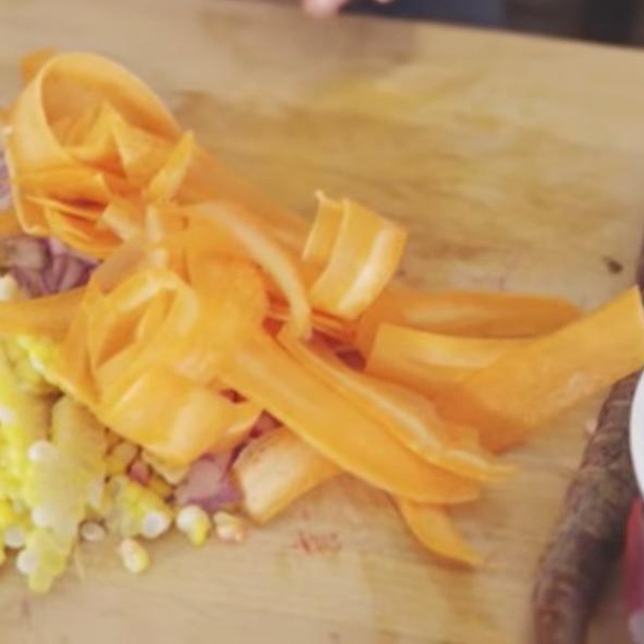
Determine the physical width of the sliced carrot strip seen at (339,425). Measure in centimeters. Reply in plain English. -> The estimated width of the sliced carrot strip seen at (339,425) is 2.1 centimeters.
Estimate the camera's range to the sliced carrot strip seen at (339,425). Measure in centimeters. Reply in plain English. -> The distance from the camera to the sliced carrot strip seen at (339,425) is 97.4 centimeters.
